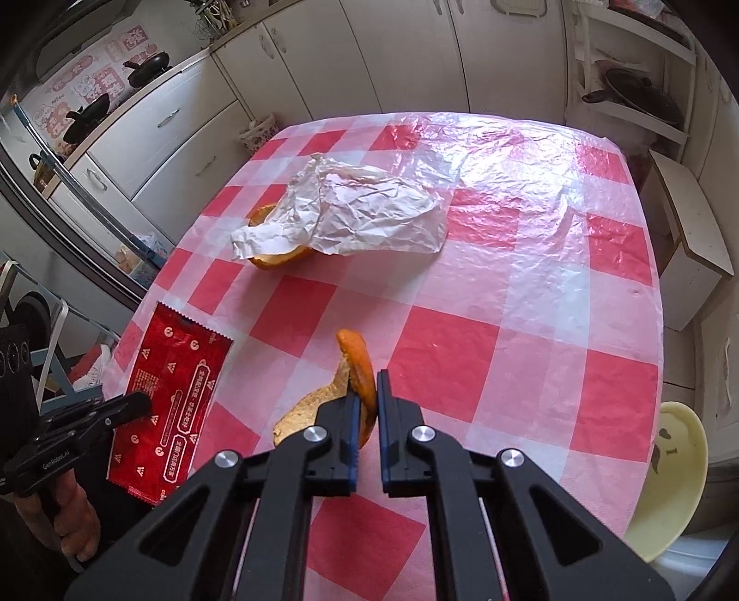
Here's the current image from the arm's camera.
Point <424, 467>: less than 4.7 inches from camera?
Yes
Is point <496, 339> less than 3 inches from the camera?
No
How far does point <410, 373> lie from the point of view of this shot? (Unit: inches)
6.0 inches
How far away from the viewer does point <420, 291> sit? (Unit: inches)
6.9 inches
Quick one: depth of point <177, 216>? (Unit: inches)
40.5 inches
What's the distance from my viewpoint to point <233, 438>? (Unit: inches)
6.3 inches
